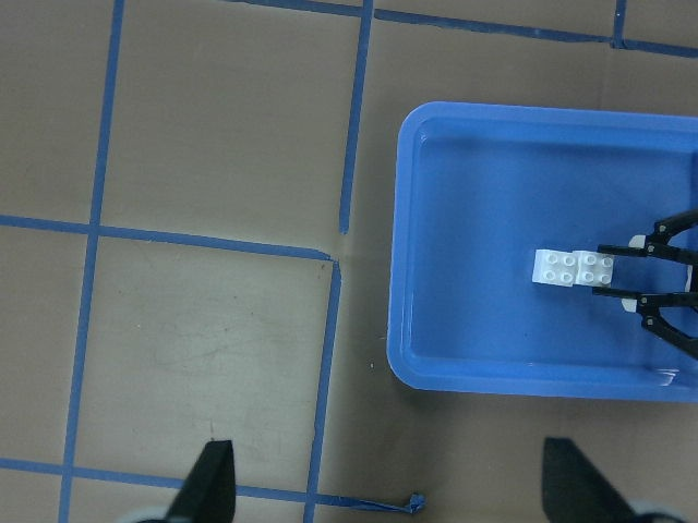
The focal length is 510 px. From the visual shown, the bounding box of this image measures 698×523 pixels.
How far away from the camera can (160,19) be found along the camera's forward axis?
49.2 cm

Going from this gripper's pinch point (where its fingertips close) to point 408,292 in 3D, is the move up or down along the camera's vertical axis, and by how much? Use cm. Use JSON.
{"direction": "up", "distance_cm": 2.9}

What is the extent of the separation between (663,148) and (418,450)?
0.382 m

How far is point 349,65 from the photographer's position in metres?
0.493

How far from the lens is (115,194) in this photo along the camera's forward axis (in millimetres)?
495

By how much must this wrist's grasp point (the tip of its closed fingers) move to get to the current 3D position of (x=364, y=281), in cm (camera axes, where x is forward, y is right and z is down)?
(33.6, 0.0, -4.0)

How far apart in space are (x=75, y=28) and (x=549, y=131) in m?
0.469

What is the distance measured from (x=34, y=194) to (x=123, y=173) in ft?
0.297

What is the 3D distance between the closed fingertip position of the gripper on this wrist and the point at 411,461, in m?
0.369

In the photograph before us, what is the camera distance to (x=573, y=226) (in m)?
0.495

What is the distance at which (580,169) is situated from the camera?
0.494 m

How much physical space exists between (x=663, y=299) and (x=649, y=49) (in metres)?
0.251

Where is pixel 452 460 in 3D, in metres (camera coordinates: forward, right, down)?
(0.500, 0.099, 0.195)

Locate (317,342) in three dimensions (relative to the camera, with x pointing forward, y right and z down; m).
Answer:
(0.497, -0.033, 0.078)

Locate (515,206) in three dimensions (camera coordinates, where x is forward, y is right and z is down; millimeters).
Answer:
(495, 160, -56)

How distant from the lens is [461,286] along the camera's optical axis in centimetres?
49.6

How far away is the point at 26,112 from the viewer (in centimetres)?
49.3

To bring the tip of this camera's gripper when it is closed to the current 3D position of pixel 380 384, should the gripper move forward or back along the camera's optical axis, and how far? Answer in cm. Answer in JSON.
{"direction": "forward", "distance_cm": 33.8}

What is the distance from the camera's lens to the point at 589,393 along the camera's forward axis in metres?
0.469

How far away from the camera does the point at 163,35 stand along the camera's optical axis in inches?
19.38

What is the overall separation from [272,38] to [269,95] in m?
0.055

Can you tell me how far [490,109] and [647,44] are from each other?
0.184m
